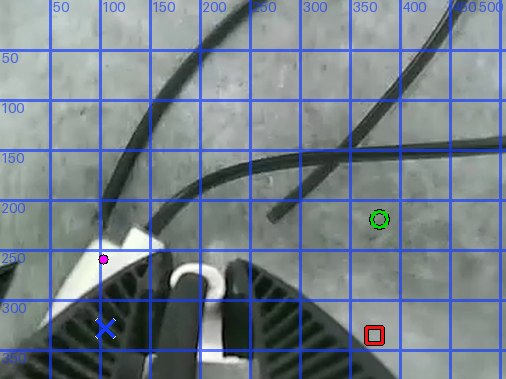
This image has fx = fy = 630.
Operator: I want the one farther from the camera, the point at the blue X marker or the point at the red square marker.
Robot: point at the red square marker
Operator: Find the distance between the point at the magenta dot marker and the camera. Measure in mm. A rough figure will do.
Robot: 197
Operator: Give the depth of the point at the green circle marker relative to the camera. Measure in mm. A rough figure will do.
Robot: 202
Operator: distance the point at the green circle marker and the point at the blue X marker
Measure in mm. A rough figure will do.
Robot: 118
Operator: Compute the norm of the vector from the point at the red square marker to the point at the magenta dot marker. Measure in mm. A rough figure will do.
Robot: 86
